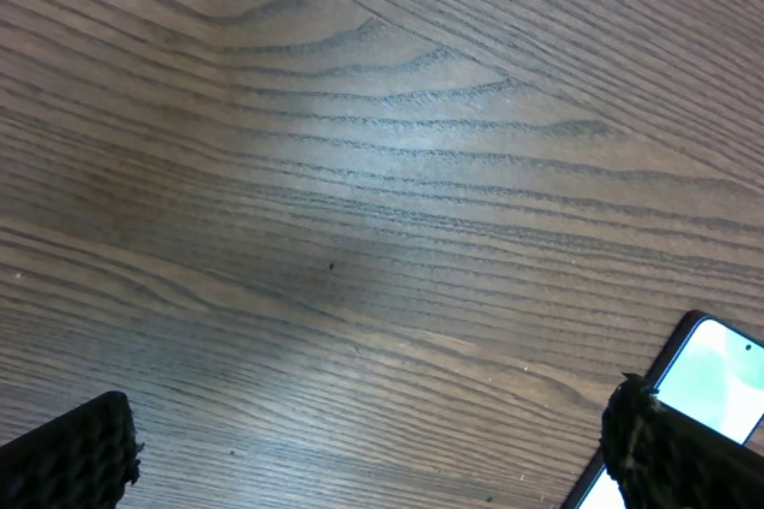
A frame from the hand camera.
Fingertips to the phone, what's the distance? No need to be exact. Use a full sentence.
=> The distance separating the phone from the fingertips is 25 centimeters.
